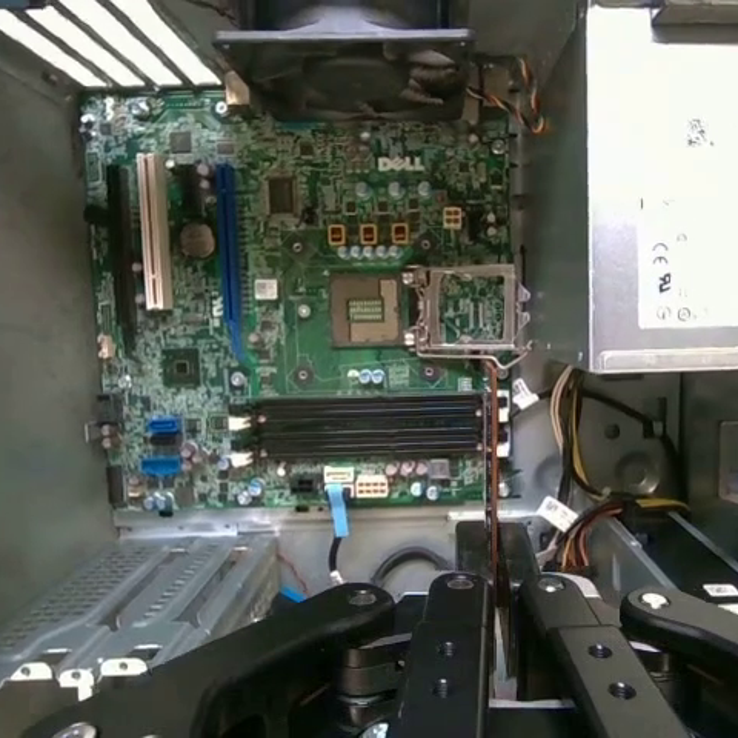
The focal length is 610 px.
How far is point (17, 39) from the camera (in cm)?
28.1
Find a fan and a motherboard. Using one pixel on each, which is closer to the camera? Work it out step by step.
Fan: pixel (322, 60), depth ≈ 23.2 cm
Motherboard: pixel (305, 283), depth ≈ 35.7 cm
Depths: 23.2 < 35.7
Closer: fan
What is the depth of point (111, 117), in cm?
34.3
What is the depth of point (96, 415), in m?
0.354
